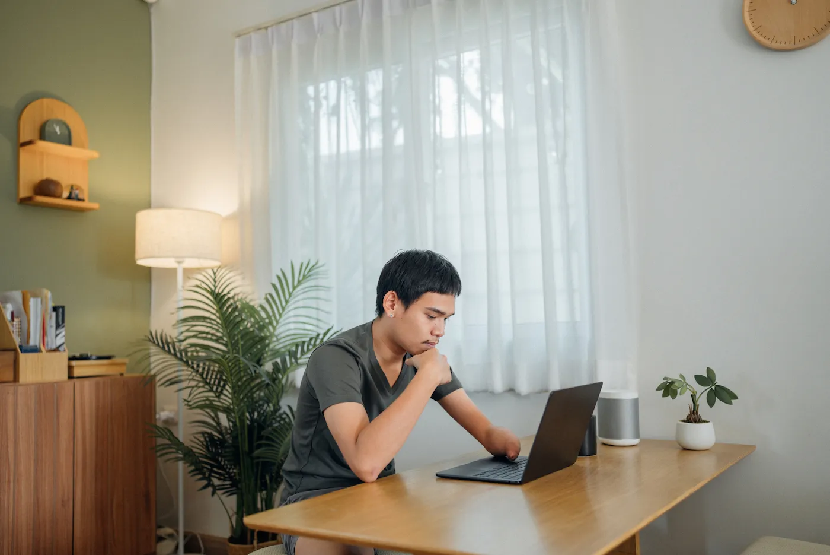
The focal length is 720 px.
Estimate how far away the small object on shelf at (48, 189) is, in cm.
328.5
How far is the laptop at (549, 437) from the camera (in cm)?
172.6
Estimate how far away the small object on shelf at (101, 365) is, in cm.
313.5
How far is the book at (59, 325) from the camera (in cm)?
307.4
